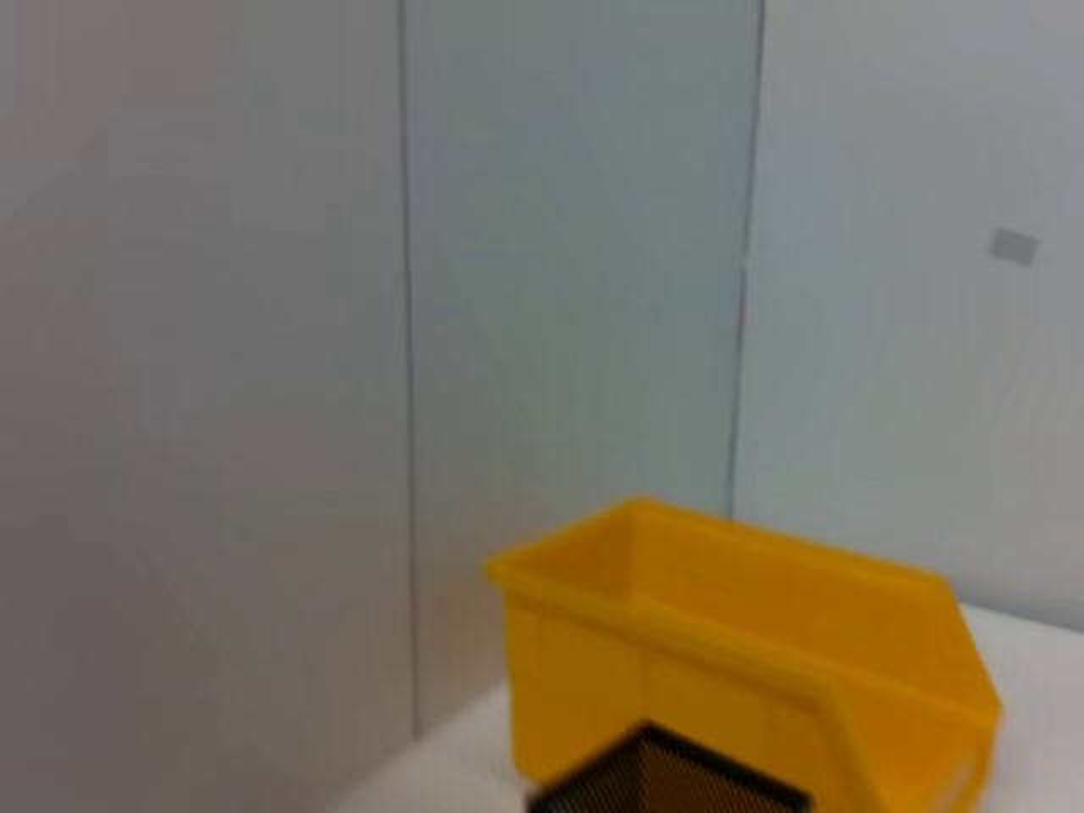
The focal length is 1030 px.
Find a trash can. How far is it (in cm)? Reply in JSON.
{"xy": [746, 663], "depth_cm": 44.1}
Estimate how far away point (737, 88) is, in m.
0.797
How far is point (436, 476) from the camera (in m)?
0.569
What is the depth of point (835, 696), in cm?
41.9
